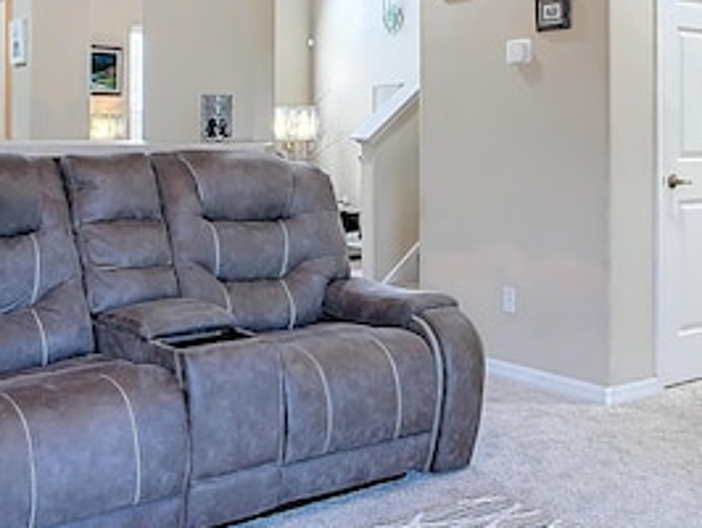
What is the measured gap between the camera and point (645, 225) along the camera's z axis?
13.8ft

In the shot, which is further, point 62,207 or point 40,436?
point 62,207

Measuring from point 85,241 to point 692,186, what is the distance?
8.93ft

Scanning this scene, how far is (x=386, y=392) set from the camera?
9.89ft

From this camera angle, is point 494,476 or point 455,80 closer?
point 494,476

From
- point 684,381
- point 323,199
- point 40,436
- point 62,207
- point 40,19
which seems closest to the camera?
point 40,436

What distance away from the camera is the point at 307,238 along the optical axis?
3.53 m

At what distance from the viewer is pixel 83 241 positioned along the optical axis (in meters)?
3.10

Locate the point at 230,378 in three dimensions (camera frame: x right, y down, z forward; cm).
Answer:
(-33, 30, 272)

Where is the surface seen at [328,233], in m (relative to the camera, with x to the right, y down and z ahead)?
(-0.08, -0.12, 3.60)

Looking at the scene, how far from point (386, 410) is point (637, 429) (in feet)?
4.19

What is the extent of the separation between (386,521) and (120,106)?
7.98 m

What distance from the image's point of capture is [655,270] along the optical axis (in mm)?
4272

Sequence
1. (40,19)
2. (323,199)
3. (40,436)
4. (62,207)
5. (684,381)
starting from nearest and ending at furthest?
(40,436) → (62,207) → (323,199) → (684,381) → (40,19)

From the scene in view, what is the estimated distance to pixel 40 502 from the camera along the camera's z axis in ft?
7.88

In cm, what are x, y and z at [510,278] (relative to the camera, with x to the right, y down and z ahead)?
(72, 5, 448)

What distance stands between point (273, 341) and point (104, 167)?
0.85m

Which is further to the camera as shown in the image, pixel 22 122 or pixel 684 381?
pixel 22 122

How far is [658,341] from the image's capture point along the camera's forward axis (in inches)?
171

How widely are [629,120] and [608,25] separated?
41 cm

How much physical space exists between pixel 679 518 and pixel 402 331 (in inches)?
37.8

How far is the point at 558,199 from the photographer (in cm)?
422

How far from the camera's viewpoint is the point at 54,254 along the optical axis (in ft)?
9.80
